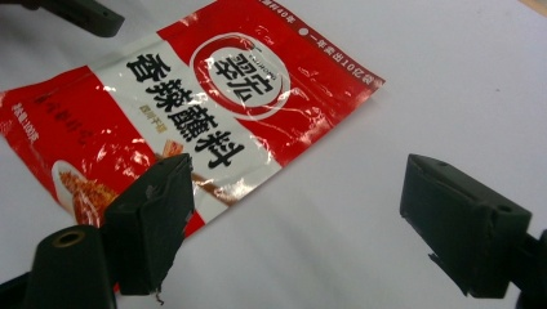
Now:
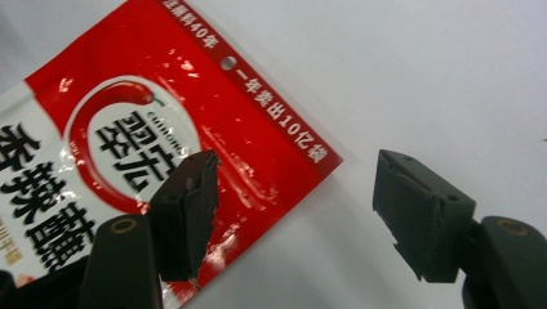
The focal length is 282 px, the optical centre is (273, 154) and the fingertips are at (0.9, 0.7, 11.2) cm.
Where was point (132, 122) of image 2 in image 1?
[238, 60]
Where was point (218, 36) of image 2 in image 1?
[295, 16]
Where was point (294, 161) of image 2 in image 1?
[353, 84]
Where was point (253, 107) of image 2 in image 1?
[323, 55]
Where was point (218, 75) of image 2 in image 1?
[297, 37]
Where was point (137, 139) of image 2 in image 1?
[242, 70]
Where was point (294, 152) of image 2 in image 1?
[352, 80]
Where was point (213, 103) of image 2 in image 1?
[295, 52]
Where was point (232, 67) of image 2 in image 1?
[307, 33]
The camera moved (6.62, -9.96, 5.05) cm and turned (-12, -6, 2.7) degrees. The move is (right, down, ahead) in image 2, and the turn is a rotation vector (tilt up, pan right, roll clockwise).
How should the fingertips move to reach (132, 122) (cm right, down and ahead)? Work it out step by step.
In image 1: (238, 60)
Lens distortion: small
Without the rotation = (238, 60) rotated by (12, 6, -2.7) degrees = (260, -9)
Shift in y = -9 - 122 = -131 px
Pixels from centre = -9 - 154 = -163 px
Depth = (focal length * move down - pixels from centre * move ahead) / shift = (282 * (-9.96) - (-163) * 5.05) / (-131) = (-2808.72 - (-823.15)) / (-131) = -1985.57 / (-131) = 15.2 cm
Right of the camera = (x - centre x) * depth / focal length = (132 - 273) * 15.2 / 282 = -7.6 cm
Down from the camera = (y - centre y) * depth / focal length = (122 - 154) * 15.2 / 282 = -1.7 cm
Offset = (right, down, depth) - fingertips = (-7.6, -1.7, 15.2) - (0.9, 0.7, 11.2) = (-8.5, -2.4, 4.0) cm
Between the fingers? no
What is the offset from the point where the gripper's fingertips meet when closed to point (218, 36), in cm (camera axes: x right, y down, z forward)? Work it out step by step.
In image 1: (295, 16)
Lens distortion: small
Without the rotation = (295, 16) rotated by (12, 6, -2.7) degrees = (321, -72)
Shift in y = -72 - 36 = -108 px
Pixels from centre = -72 - 154 = -226 px
Depth = (focal length * move down - pixels from centre * move ahead) / shift = (282 * (-9.96) - (-226) * 5.05) / (-108) = (-2808.72 - (-1141.3)) / (-108) = -1667.42 / (-108) = 15.4 cm
Right of the camera = (x - centre x) * depth / focal length = (218 - 273) * 15.4 / 282 = -3.0 cm
Down from the camera = (y - centre y) * depth / focal length = (36 - 154) * 15.4 / 282 = -6.4 cm
Offset = (right, down, depth) - fingertips = (-3.0, -6.4, 15.4) - (0.9, 0.7, 11.2) = (-3.9, -7.1, 4.2) cm
Between the fingers? no
